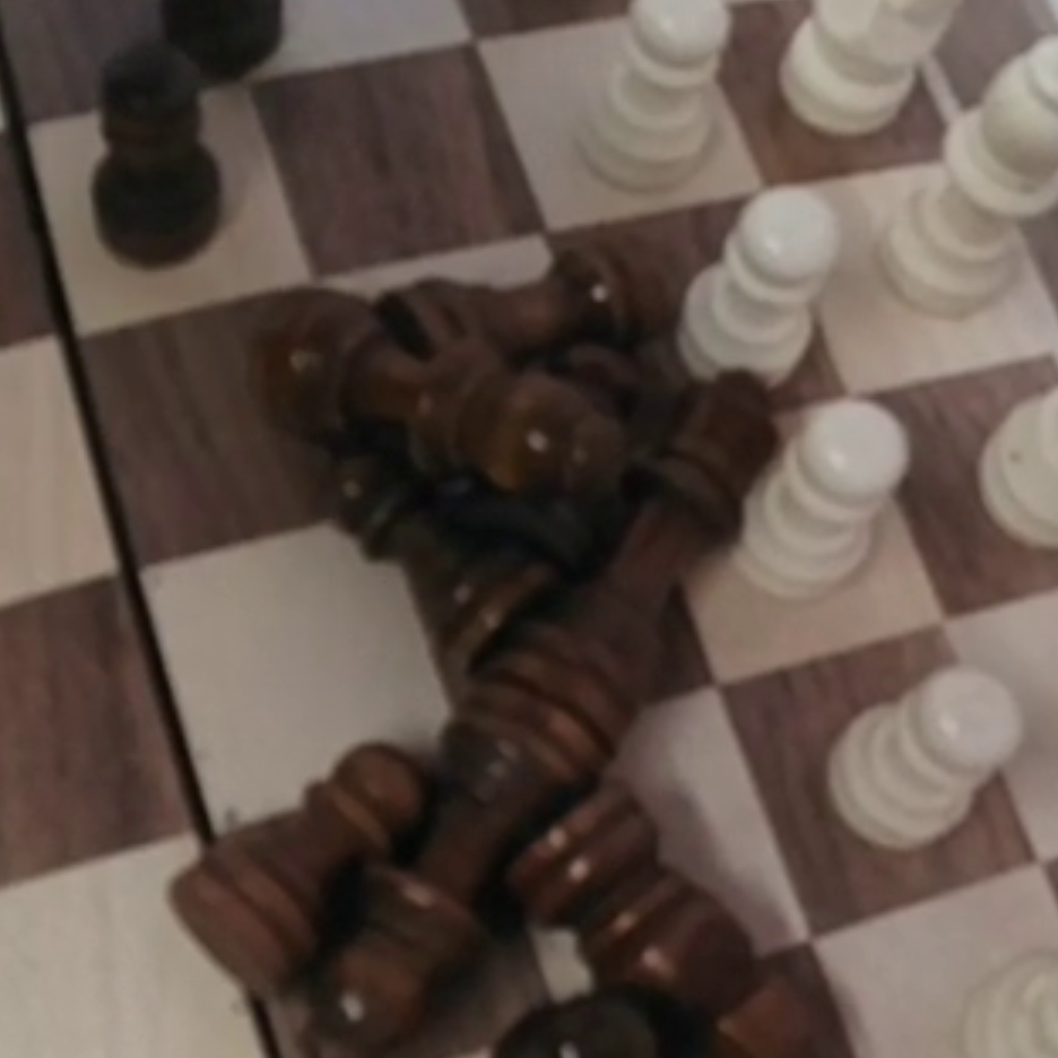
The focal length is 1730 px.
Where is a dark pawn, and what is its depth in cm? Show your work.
Pixel: (161, 194)
Endpoints: (106, 154), (208, 154)
Size in pixels = 208 - 106 = 102 px
True size ≈ 1.1 cm
Depth = focal length × true size / size in pixels = 1730 × 1.1 / 102 = 18.7 cm
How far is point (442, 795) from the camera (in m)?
0.174
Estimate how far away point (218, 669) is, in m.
0.184
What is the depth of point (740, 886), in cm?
18.9
